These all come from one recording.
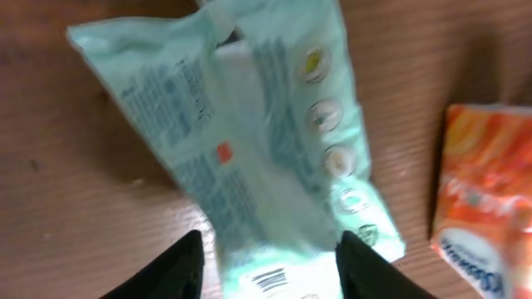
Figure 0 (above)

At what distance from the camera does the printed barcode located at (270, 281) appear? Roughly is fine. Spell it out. Ten centimetres.
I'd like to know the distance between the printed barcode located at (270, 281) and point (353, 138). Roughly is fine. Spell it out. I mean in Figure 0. Six centimetres.
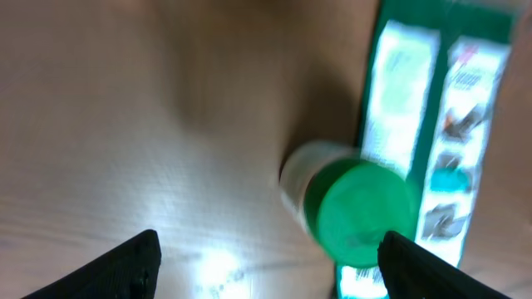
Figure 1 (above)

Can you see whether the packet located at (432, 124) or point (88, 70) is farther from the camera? The packet located at (432, 124).
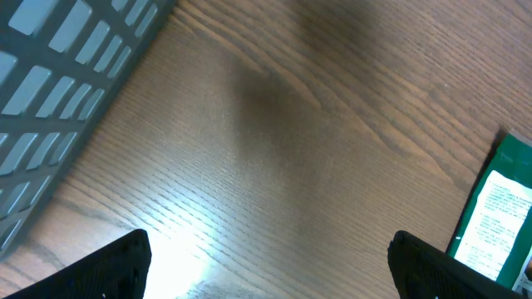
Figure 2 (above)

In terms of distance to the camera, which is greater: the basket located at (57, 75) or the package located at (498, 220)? The package.
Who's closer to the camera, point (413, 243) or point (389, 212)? Point (413, 243).
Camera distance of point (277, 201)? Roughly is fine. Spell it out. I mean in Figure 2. Twenty-six centimetres.
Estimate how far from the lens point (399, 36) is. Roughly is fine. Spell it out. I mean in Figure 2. Twenty-seven centimetres.
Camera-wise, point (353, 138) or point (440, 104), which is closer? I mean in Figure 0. Point (353, 138).
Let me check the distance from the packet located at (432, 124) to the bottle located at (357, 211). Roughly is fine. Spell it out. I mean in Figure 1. Fourteen centimetres.
